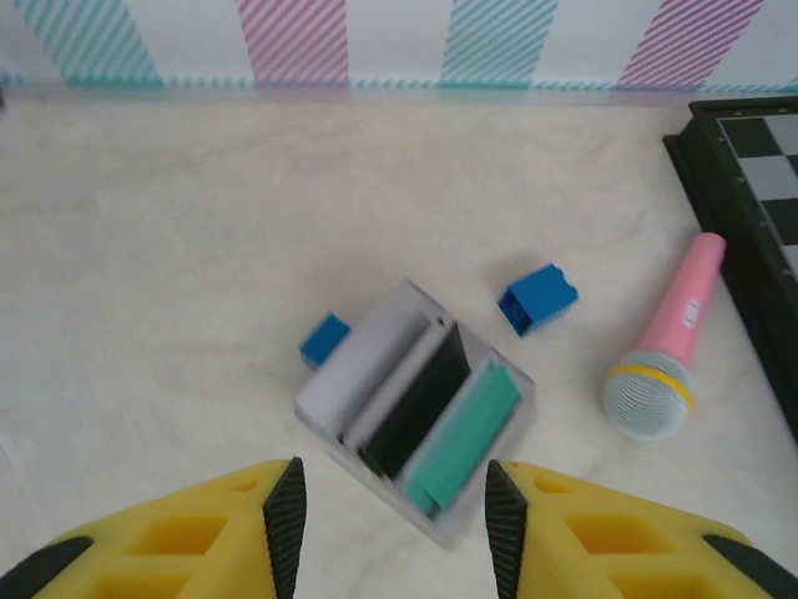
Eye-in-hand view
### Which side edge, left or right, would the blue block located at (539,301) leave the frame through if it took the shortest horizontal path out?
Right.

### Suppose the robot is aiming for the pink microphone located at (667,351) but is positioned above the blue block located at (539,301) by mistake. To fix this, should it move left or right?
Right.

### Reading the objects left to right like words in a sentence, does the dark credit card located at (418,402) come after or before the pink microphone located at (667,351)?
Before.

